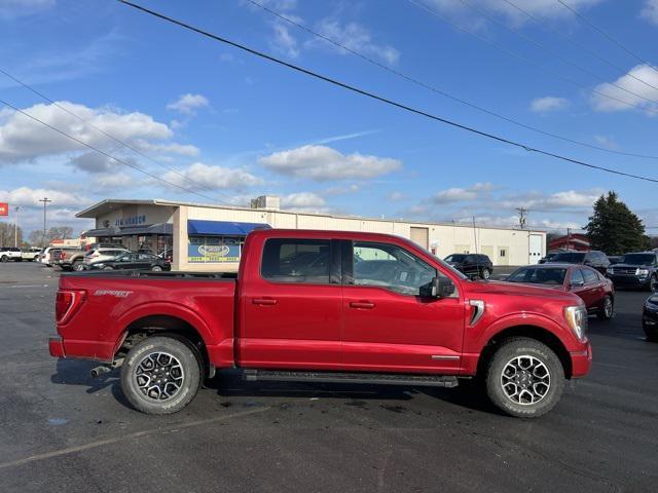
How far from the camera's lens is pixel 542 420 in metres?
5.32

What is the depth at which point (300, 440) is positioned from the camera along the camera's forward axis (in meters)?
4.68

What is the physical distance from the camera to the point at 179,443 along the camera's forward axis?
4.61 meters

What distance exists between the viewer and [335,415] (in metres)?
5.38

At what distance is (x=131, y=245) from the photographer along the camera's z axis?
1897 inches

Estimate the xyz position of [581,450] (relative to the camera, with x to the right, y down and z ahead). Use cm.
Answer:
(220, 178, 454)

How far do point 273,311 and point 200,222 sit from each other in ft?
120

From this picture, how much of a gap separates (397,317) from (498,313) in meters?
1.03

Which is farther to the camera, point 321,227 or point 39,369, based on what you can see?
point 321,227

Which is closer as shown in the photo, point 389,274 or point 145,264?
point 389,274

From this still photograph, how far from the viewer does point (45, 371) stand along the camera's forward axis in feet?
23.5

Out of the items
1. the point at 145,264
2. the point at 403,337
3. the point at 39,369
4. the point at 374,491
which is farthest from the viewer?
the point at 145,264

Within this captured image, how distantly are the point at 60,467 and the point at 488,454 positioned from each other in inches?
136

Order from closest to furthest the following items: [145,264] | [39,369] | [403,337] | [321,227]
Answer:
[403,337] → [39,369] → [145,264] → [321,227]

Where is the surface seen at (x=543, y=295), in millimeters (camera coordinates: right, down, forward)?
(2238, 510, 5445)

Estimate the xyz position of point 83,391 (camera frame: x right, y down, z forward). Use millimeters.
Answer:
(-2907, 1725, 6184)

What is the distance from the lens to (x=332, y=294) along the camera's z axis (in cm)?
529

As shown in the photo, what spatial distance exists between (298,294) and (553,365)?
2.72 metres

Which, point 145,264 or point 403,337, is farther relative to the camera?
point 145,264

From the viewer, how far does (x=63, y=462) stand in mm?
4156

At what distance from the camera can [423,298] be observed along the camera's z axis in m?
5.28

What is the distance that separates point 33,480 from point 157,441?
1042 millimetres

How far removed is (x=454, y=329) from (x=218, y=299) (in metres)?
2.43
